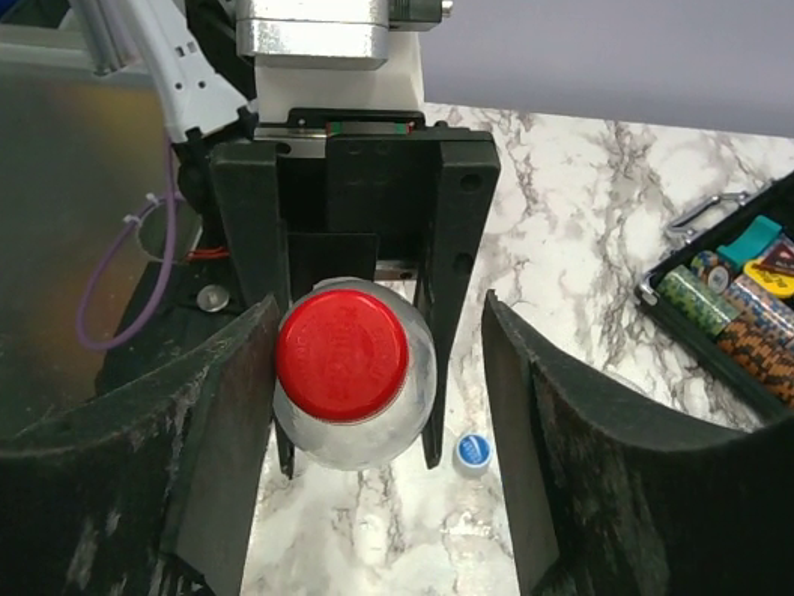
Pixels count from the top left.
For the fingers to line up with the red cap @ (343,352), the hand should shift 0.8 cm left.
From where the picture was taken, the red cap @ (343,352) is about 13.6 cm away.
